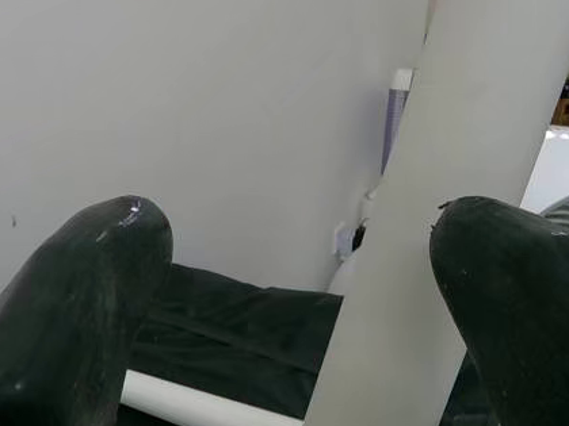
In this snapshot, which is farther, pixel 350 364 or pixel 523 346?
pixel 350 364

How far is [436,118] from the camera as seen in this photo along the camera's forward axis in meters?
0.106

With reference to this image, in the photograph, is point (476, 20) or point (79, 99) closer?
point (476, 20)

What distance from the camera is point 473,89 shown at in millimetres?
103

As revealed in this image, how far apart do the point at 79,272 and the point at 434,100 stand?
7.4cm

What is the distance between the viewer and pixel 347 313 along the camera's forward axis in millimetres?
114

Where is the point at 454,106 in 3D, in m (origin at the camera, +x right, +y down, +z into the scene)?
(0.032, -0.021, 0.105)

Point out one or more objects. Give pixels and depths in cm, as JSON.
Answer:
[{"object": "leg", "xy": [449, 145], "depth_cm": 10.5}]

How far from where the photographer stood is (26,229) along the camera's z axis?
1.863 ft

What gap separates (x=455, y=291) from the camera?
0.300 ft

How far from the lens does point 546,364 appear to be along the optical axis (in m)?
0.070

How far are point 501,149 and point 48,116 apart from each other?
0.553 metres

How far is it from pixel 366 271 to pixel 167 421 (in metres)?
0.394

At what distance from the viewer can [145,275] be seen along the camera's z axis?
0.085 m

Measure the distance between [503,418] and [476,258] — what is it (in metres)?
0.023

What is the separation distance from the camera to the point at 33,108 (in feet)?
1.789

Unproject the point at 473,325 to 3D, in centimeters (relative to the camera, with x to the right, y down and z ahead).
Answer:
(2.9, 1.7, 8.6)
